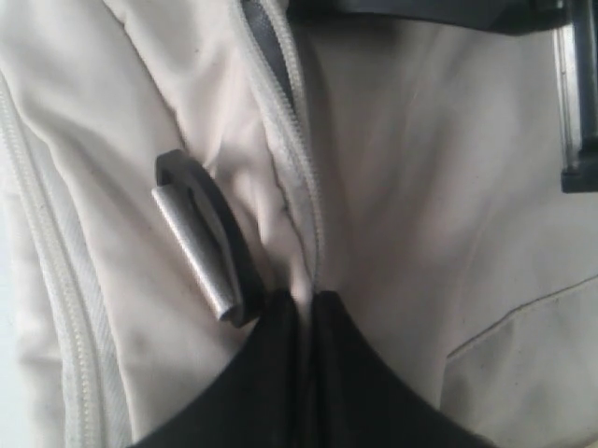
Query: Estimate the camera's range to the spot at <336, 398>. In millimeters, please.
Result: approx. 72 millimeters
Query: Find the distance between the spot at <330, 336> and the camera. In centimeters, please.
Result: approx. 9.2 centimeters
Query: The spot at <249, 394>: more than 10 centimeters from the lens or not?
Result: nope
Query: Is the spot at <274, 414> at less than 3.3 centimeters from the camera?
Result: nope
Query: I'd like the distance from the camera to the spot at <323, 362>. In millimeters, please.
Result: approx. 83 millimeters
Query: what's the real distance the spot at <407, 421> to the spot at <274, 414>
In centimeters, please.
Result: approx. 1.9 centimeters
